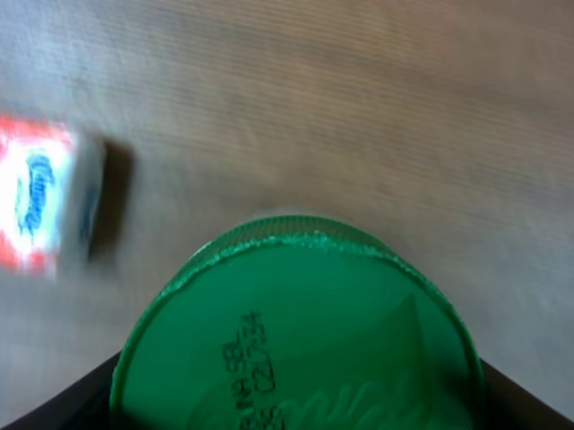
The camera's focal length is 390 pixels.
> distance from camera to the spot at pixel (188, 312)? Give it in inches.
2.6 in
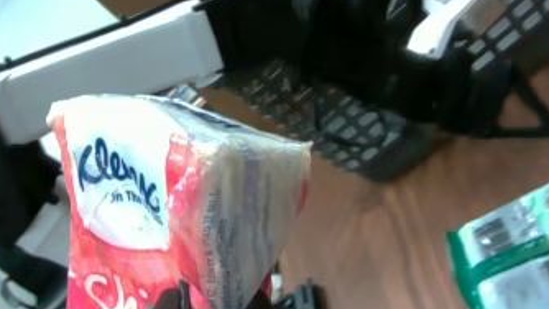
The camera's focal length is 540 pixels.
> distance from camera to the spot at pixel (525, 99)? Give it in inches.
16.9 in
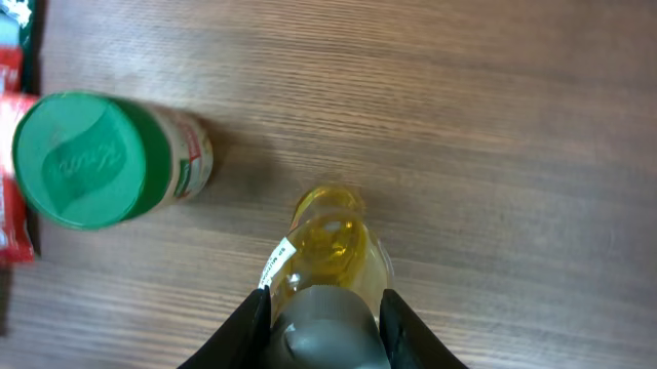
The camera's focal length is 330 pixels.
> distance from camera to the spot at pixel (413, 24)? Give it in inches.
8.5 in
